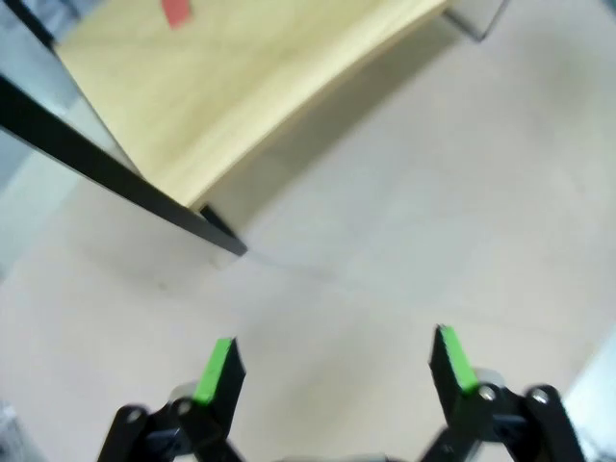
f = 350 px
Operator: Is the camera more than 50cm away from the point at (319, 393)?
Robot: No.
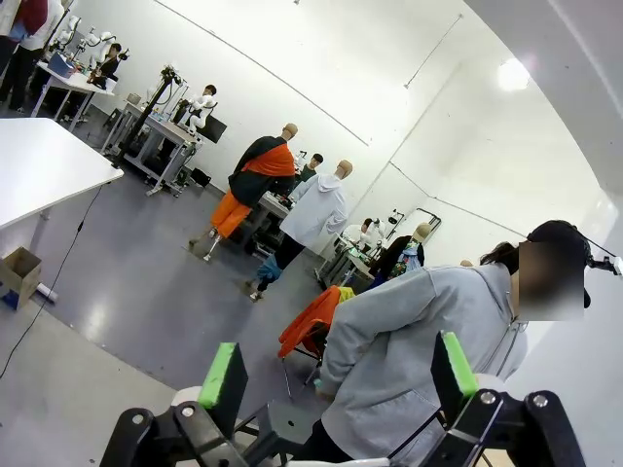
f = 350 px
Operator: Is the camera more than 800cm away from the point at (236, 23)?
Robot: No.
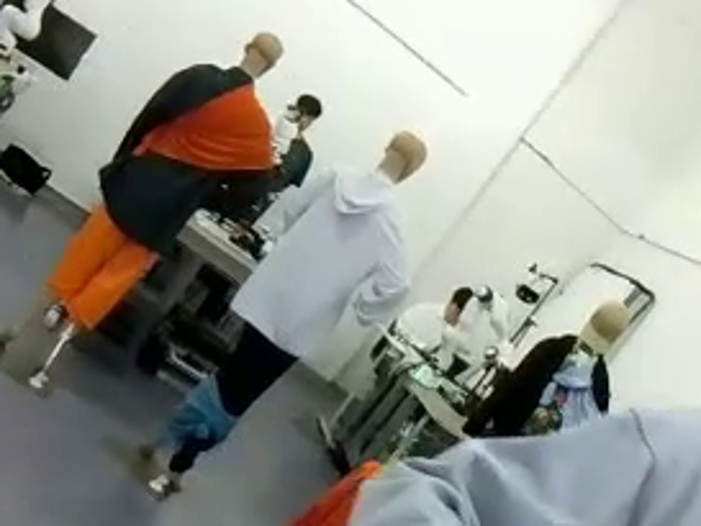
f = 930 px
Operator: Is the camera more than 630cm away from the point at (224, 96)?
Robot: No.
